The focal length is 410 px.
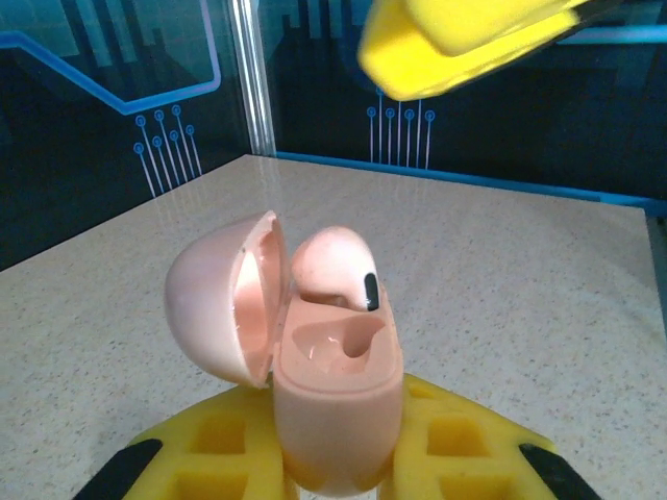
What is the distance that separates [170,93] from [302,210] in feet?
1.04

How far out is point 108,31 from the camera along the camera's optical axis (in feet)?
1.89

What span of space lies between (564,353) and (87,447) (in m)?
0.38

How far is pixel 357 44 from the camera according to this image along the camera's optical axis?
0.70 metres

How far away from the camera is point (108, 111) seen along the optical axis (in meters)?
0.60

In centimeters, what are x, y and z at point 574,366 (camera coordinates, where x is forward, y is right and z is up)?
(32.5, 19.5, -9.5)

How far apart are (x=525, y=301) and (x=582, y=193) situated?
1.069 ft

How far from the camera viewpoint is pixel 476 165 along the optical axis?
0.69 metres

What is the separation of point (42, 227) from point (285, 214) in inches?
13.03

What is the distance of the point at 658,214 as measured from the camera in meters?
0.56

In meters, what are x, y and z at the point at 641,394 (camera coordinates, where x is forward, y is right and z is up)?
(0.299, 0.229, -0.108)

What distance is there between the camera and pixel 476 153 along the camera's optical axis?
0.68 m

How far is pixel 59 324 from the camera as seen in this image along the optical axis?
0.41m

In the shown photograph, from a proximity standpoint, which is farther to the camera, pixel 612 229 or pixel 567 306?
pixel 612 229

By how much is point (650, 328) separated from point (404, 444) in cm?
39.8

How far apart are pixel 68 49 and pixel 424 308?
56.7cm

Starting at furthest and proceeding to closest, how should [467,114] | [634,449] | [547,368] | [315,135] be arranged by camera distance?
[315,135] → [467,114] → [547,368] → [634,449]

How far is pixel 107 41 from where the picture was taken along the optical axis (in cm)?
57.7

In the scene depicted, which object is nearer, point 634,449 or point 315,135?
point 634,449

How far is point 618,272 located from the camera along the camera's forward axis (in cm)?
42.6

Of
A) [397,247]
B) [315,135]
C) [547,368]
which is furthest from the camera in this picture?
[315,135]

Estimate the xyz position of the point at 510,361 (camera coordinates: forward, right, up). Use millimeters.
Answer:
(333, 146, -93)

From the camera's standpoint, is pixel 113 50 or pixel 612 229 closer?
pixel 612 229
